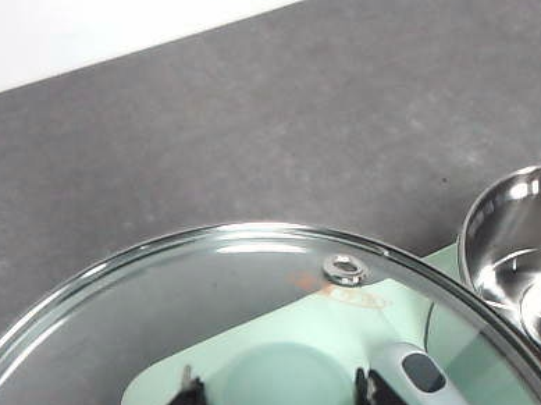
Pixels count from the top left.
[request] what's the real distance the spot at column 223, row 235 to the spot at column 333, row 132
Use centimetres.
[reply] 40.8
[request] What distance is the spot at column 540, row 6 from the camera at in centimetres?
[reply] 71.2
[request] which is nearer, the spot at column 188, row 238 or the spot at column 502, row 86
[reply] spot at column 188, row 238
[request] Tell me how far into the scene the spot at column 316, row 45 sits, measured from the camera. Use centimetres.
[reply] 66.8
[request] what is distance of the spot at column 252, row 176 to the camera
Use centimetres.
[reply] 55.3
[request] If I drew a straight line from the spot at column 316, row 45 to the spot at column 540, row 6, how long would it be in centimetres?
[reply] 25.9
